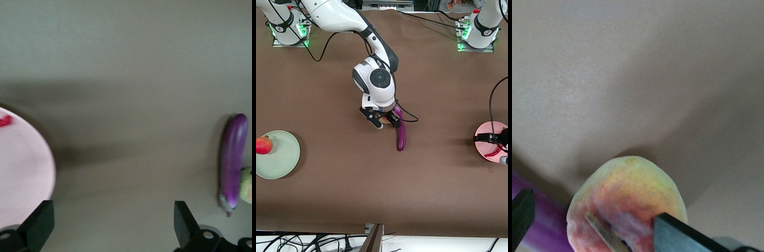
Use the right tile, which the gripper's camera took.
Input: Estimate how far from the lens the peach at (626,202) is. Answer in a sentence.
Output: That's 13.9 centimetres.
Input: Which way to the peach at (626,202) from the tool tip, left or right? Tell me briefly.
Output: Should be right.
